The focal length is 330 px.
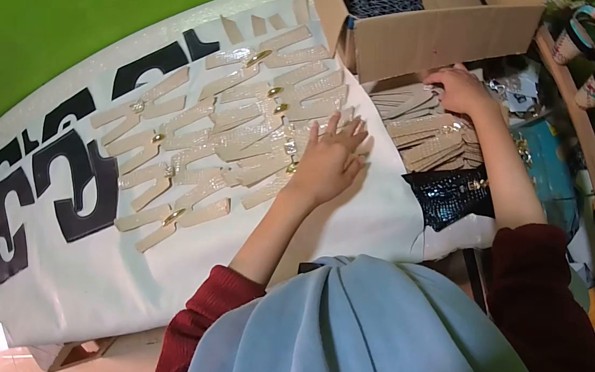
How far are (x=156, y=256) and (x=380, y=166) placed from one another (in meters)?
0.40

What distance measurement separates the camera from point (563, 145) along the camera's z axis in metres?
0.62

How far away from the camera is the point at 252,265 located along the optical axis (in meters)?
0.37

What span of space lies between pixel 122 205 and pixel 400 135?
0.50m

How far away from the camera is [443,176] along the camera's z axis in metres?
0.47

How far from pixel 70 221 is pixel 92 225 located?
6.3cm

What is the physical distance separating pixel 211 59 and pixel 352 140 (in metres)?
0.32

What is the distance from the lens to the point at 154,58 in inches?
23.41

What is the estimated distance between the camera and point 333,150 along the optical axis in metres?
0.42

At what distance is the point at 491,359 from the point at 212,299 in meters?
0.28

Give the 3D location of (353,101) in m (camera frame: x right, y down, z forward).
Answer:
(0.091, -0.142, 0.536)

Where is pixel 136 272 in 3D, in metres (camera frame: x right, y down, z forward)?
(-0.285, 0.148, 0.522)

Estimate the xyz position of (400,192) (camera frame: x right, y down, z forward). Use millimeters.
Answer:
(153, 9, 480)

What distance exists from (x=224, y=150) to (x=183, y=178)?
0.09 metres

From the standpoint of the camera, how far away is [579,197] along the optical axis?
58.9 centimetres

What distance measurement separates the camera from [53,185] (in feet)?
1.88

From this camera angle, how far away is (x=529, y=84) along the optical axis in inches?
23.36

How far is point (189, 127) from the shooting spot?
562 mm

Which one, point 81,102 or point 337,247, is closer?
point 337,247
